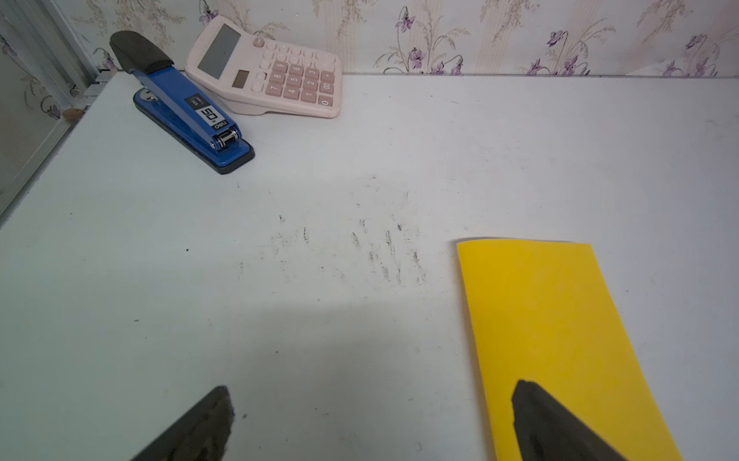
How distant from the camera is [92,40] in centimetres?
33.5

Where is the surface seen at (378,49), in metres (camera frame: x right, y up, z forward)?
(0.012, 0.222, 0.383)

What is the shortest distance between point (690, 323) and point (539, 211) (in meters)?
0.119

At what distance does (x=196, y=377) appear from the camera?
0.163 meters

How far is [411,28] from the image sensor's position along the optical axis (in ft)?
1.216

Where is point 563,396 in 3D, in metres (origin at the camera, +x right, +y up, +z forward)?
(0.112, -0.090, 0.162)

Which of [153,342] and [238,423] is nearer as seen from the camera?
[238,423]

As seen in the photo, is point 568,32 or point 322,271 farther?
point 568,32

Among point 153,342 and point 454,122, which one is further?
point 454,122

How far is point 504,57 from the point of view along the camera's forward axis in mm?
408

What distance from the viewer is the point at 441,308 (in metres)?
0.192

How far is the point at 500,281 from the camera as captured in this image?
199 millimetres

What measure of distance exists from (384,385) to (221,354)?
0.316ft

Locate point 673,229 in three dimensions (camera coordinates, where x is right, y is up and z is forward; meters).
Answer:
(0.262, 0.001, 0.241)

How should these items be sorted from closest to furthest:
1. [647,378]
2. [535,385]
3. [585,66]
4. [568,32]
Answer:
1. [535,385]
2. [647,378]
3. [568,32]
4. [585,66]

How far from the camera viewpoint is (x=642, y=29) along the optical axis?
405mm

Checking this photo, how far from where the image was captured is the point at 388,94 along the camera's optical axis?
1.116 ft

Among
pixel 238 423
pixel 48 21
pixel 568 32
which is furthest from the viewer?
pixel 568 32

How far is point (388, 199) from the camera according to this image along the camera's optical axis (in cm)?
24.6

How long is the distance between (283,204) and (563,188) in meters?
0.253

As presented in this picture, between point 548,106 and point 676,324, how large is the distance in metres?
0.253

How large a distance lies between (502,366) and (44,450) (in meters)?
0.238

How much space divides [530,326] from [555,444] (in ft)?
0.404
